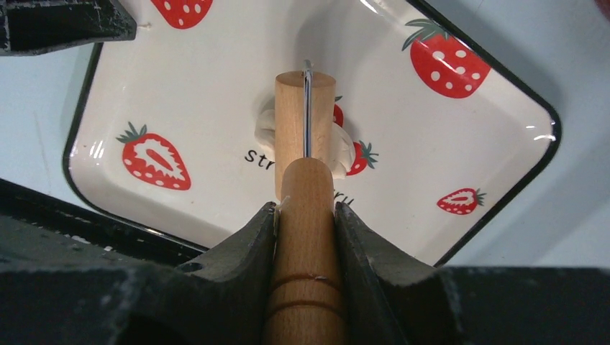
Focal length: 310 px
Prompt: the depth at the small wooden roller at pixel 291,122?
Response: 20.0 centimeters

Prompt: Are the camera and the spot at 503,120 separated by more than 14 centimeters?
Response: yes

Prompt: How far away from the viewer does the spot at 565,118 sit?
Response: 26.7 centimeters

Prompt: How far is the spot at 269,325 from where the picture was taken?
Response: 9.3 centimeters

